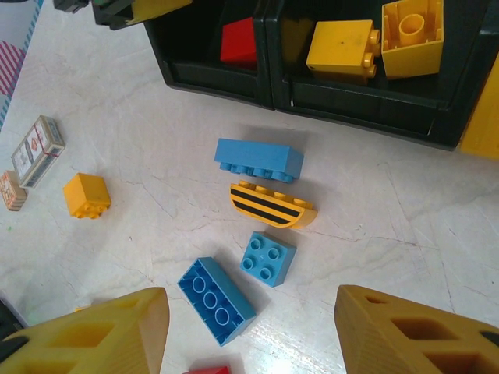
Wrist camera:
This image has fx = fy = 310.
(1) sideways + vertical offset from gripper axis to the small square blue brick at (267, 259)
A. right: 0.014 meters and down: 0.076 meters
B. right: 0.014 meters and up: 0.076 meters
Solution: A
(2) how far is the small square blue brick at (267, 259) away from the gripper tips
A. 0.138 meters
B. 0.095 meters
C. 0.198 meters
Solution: A
